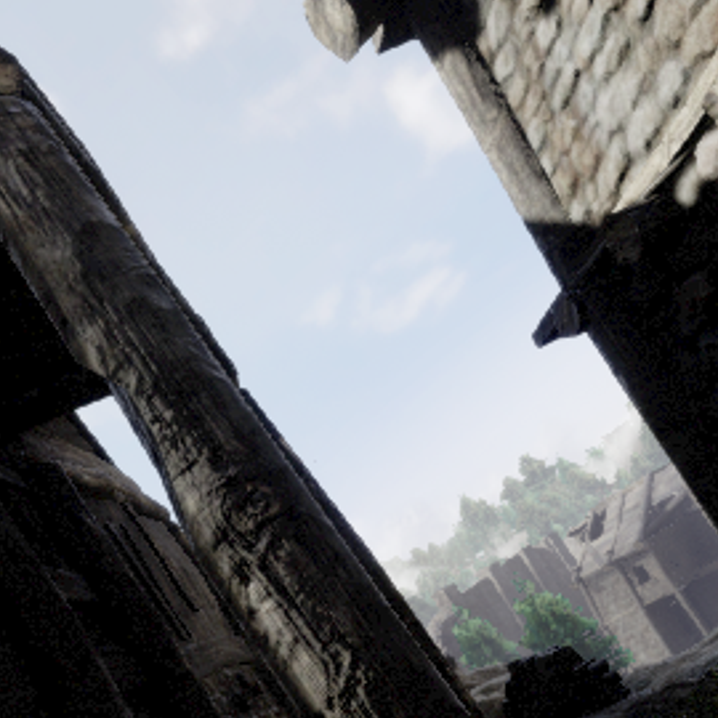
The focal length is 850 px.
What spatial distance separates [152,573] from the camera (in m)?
9.56

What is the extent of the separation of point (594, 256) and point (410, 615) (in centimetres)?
333

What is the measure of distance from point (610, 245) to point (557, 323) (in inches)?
39.8

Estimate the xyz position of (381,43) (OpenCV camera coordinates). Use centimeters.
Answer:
(16, -257, 761)

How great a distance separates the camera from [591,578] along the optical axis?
47671 mm

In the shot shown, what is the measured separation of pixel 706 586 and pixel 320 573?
168 feet

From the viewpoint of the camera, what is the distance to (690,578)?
45595 mm

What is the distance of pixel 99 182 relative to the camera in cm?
465

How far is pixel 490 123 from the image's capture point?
6.49m

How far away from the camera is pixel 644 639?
45.6 m

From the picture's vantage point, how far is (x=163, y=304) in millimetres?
3211

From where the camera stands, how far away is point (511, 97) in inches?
251

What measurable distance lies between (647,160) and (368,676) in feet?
12.3

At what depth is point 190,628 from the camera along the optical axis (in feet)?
31.6

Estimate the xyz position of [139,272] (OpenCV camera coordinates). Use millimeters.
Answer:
(-841, -306, 3268)

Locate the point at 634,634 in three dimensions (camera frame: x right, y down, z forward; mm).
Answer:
(15071, 15381, 46037)
